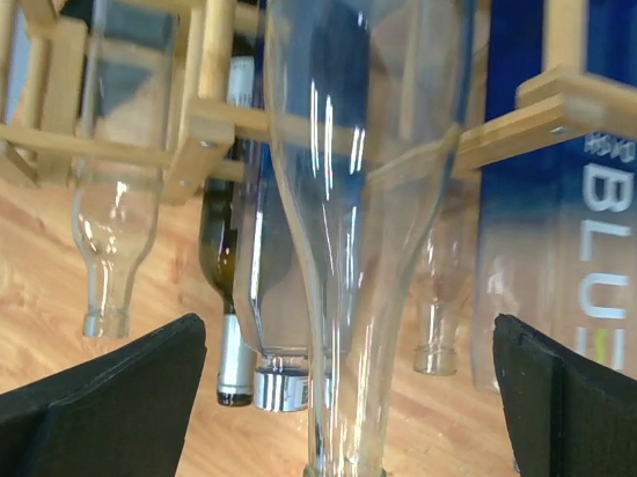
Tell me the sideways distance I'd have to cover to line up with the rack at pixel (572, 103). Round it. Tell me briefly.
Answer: 7 centimetres to the right, more or less.
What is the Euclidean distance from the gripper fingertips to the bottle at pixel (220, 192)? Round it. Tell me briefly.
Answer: My estimate: 25 centimetres.
